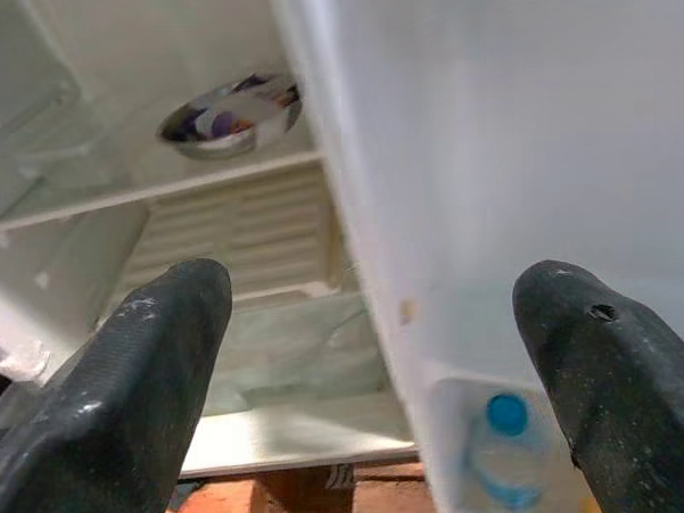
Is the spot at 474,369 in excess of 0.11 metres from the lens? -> yes
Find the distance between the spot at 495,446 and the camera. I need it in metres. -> about 0.359 metres
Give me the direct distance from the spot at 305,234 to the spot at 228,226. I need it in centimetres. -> about 12.0 centimetres
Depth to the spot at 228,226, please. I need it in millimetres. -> about 617 millimetres
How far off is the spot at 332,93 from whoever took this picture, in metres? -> about 0.148 metres
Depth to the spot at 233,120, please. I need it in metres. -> about 0.435 metres
